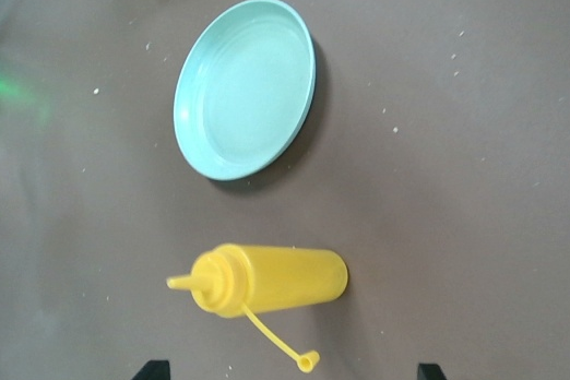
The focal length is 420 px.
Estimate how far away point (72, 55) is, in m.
0.700
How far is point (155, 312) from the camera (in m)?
0.514
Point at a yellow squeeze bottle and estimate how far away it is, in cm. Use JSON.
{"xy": [237, 280], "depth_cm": 26.1}
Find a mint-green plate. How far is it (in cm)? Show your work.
Position in the image: (244, 92)
Edge pixels: (206, 176), (283, 3)
Size in the image = √((283 − 206)² + (176 − 3)²) = 189 px
Actual size ≈ 19.7 cm
Depth = focal length × actual size / size in the image = 420 × 19.7 / 189 = 43.8 cm
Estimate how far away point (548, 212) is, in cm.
30.5
